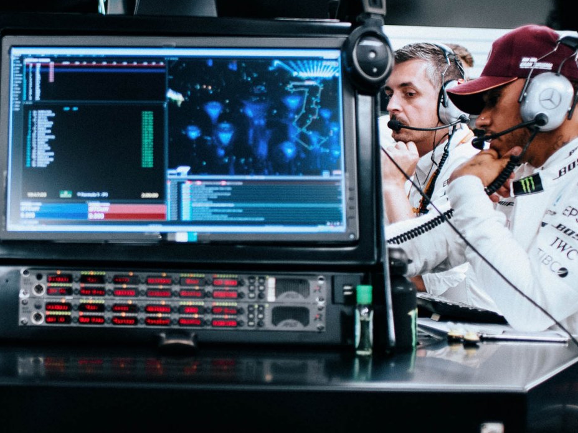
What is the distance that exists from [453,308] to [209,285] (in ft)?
1.77

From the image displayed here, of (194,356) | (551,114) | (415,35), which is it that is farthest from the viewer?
(415,35)

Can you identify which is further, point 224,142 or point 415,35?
point 415,35

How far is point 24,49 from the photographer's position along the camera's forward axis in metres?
1.14

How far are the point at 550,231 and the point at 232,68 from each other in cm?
64

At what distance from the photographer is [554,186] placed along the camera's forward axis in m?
1.73

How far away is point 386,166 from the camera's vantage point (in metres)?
2.48

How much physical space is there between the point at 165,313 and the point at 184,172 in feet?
0.68

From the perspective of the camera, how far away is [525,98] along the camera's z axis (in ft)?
5.61

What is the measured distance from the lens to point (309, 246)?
1.17m

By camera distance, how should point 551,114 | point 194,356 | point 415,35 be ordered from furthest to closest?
point 415,35 → point 551,114 → point 194,356

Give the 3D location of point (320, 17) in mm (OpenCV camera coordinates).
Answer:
(149, -1013, 4233)

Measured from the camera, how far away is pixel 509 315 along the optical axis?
1511 millimetres

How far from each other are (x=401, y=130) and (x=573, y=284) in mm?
1077

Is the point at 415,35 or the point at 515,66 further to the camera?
the point at 415,35

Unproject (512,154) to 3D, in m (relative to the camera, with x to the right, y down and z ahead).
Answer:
(0.46, -0.13, 1.83)

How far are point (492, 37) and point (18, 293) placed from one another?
4085 millimetres

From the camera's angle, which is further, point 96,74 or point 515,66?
point 515,66

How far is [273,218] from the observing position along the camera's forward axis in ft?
3.87

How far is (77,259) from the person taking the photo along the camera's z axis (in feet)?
3.57

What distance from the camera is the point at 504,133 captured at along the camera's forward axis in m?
1.71

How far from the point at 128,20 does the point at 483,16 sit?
327cm

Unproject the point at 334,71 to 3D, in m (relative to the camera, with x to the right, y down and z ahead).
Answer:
(0.06, -0.21, 1.20)
